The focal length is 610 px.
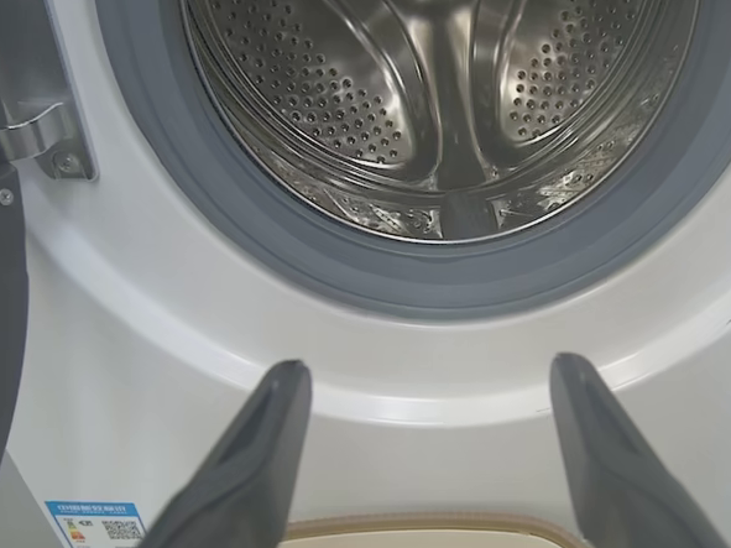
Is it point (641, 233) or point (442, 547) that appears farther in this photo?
point (442, 547)

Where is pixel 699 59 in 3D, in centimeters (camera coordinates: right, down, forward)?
(16.6, -10.7, 28.5)

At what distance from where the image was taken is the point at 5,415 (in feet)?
0.971

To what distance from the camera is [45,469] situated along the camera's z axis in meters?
0.444

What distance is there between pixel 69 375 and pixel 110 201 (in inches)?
4.66

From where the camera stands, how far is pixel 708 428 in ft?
1.301

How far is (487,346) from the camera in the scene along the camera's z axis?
1.271 feet

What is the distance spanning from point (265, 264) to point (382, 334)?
85 mm

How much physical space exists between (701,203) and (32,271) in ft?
1.192

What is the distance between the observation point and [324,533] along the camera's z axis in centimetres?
43.6

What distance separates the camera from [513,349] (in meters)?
0.387

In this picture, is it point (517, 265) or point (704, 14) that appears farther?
point (517, 265)

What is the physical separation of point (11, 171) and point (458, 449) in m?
0.301

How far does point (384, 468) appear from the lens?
0.428 metres

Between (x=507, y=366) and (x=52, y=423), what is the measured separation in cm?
29.2

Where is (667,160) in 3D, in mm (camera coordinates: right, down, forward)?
(161, -61, 311)

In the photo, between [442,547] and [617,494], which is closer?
[617,494]

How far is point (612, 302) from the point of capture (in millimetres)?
362

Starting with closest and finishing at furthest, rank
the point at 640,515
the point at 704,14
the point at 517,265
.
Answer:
the point at 640,515, the point at 704,14, the point at 517,265

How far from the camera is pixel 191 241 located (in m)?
0.352

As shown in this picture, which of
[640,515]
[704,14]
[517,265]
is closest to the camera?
[640,515]

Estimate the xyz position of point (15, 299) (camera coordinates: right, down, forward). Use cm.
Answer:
(-15.5, 1.2, 29.5)

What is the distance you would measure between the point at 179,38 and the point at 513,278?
0.708 ft
